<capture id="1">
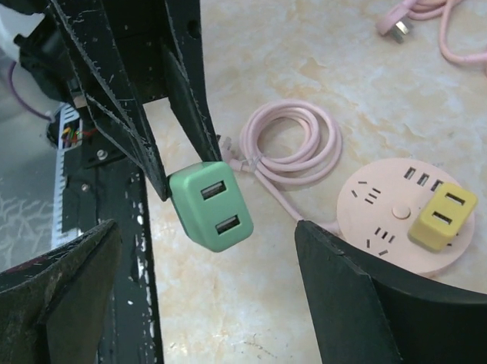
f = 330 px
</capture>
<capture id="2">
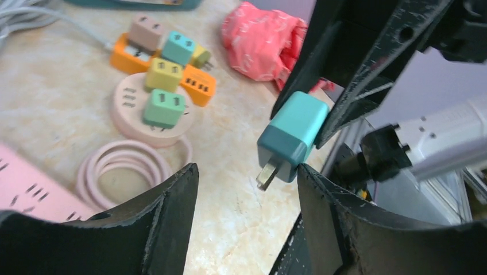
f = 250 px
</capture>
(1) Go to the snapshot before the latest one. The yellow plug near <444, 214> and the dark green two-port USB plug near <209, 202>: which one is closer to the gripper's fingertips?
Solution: The dark green two-port USB plug
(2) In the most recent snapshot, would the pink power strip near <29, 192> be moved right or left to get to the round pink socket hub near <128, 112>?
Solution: Right
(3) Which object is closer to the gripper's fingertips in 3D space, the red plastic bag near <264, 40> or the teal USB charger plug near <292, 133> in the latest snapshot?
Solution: The teal USB charger plug
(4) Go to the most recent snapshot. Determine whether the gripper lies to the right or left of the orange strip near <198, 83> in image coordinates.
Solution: Right
